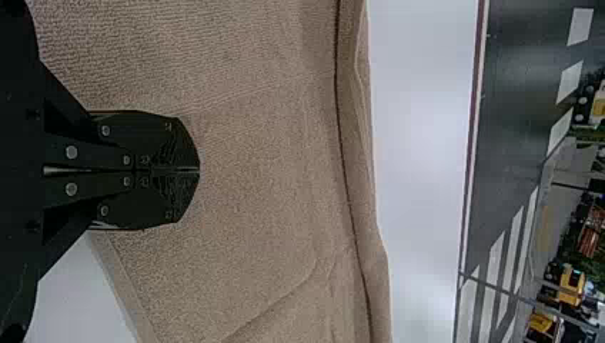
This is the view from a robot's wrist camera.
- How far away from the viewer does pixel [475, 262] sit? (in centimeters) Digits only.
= 375.9
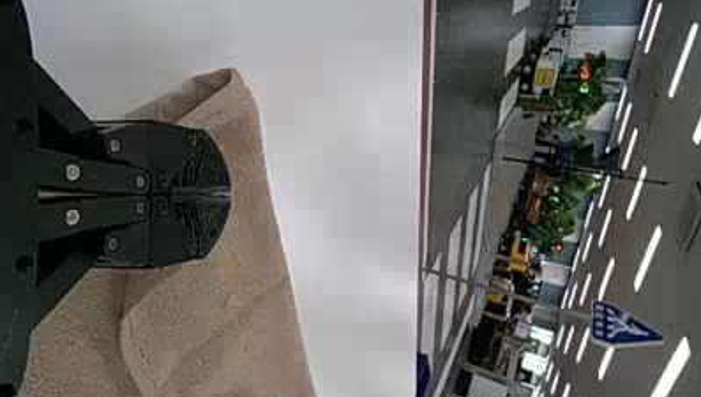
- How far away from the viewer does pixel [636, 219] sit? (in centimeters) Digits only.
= 736.1
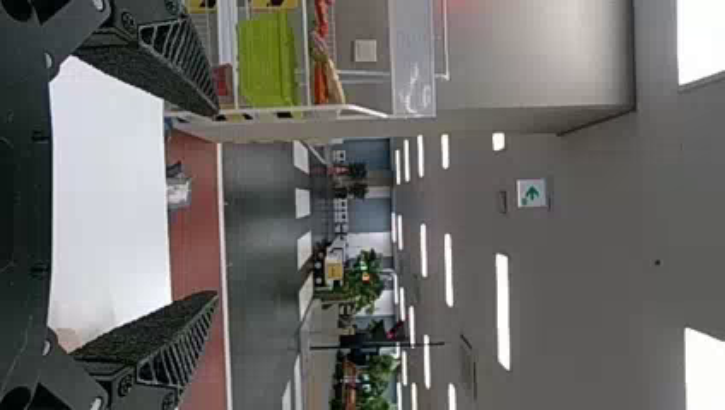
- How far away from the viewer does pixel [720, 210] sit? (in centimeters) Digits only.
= 163.4
